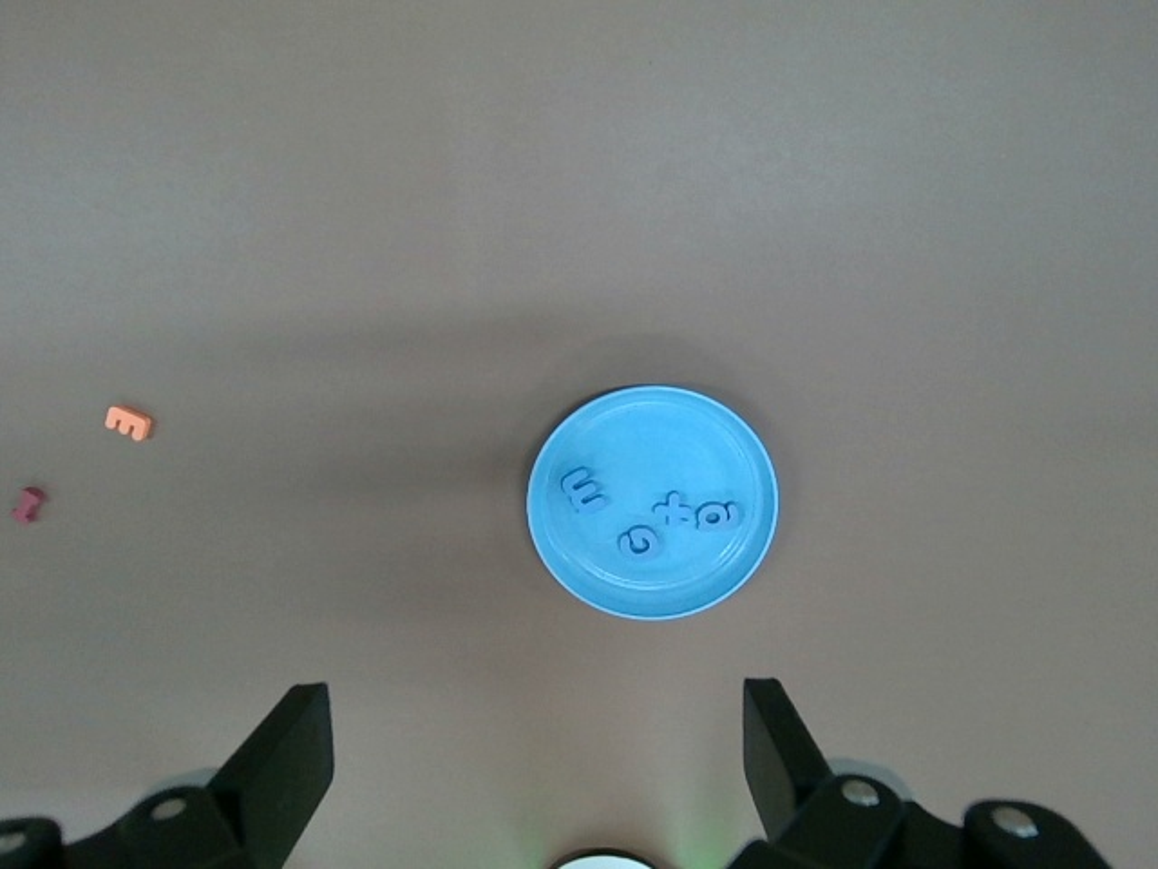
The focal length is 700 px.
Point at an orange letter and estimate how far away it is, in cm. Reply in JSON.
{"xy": [127, 426], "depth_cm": 57.1}
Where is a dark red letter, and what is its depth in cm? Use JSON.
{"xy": [31, 506], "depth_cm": 59.6}
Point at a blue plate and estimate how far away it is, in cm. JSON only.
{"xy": [652, 426], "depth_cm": 55.1}
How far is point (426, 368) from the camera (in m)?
0.55
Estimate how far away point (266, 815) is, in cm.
11.8
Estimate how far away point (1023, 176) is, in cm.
49.0
